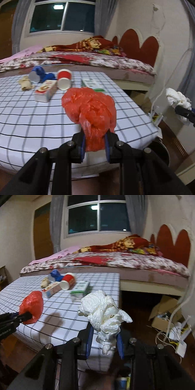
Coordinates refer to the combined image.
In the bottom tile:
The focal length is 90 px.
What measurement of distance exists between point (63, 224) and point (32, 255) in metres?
1.392

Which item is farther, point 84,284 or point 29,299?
point 84,284

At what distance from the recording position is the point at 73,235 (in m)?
1.920

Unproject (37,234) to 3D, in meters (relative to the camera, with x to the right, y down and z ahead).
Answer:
(-1.799, -1.751, 1.898)

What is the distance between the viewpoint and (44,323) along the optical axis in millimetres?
249

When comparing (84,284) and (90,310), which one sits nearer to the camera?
(90,310)

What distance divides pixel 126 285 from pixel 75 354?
0.717 meters

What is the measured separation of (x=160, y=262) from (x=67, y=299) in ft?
2.440

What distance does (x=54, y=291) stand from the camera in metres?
0.416

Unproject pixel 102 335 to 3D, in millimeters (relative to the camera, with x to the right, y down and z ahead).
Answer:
(6, 53, 105)

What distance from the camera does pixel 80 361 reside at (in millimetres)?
246

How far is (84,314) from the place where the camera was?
12.3 centimetres

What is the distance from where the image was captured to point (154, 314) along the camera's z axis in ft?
2.361

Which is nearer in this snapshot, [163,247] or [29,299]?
[29,299]

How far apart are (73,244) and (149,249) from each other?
1727 millimetres

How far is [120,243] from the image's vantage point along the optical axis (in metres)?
1.436

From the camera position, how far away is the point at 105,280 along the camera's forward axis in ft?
1.680
